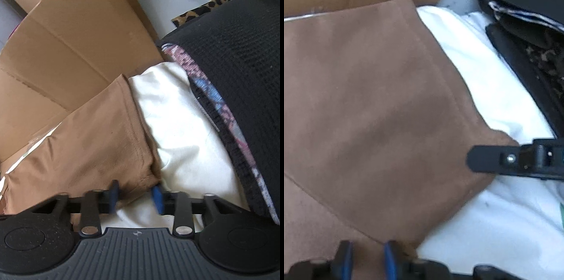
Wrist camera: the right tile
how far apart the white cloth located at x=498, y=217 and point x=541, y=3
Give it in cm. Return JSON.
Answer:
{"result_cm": 20.6}
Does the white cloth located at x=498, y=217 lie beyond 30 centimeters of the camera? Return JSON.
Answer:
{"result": false}
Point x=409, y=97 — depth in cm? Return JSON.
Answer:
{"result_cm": 21.3}
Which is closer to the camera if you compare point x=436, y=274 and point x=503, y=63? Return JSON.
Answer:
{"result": "point x=436, y=274"}
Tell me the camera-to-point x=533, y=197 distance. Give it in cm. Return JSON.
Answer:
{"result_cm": 21.6}
